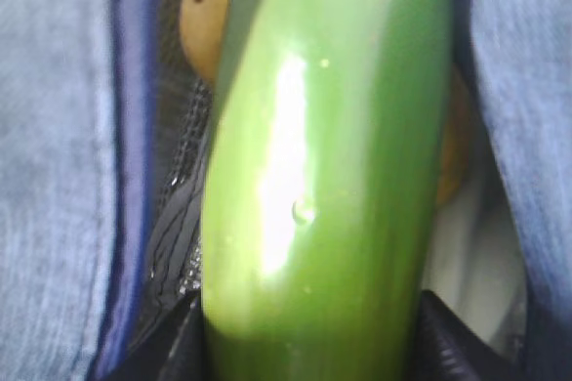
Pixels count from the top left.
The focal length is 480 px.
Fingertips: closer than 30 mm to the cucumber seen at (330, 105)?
No

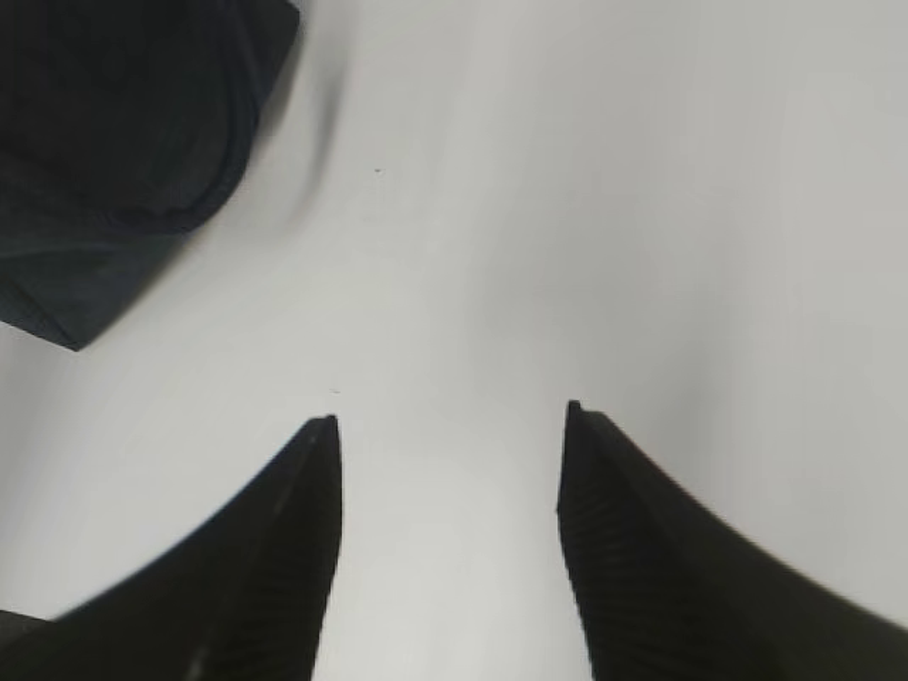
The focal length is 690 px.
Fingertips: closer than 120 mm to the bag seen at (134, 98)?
No

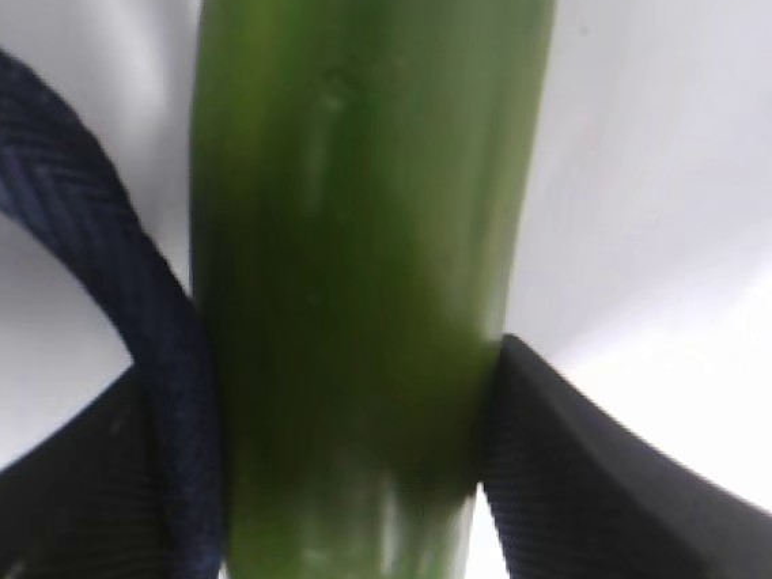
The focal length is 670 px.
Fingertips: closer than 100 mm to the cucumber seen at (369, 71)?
Yes

